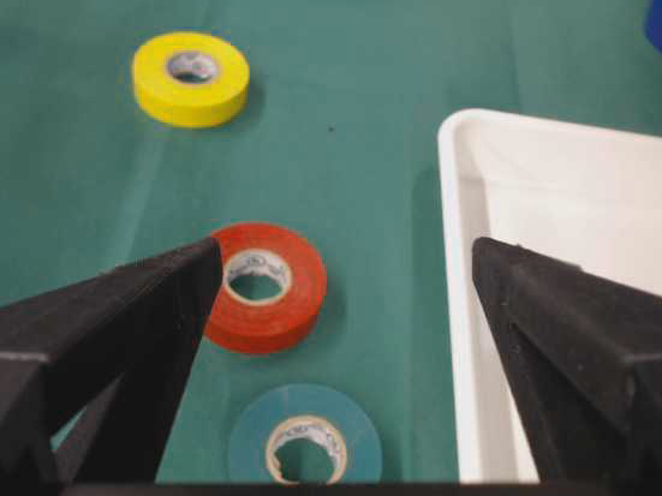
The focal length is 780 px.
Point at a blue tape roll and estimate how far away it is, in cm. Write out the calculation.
Pixel: (294, 411)
Opposite edges: (232, 432), (376, 432)
Size in pixels = 376 - 232 = 144 px
Actual size ≈ 6.5 cm
Distance = focal length * actual size / size in pixels = 780 * 6.5 / 144 = 35.2 cm
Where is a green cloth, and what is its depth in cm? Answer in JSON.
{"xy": [367, 43], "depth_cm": 55.7}
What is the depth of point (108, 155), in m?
0.448
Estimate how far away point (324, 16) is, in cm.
56.7
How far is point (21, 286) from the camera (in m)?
0.385
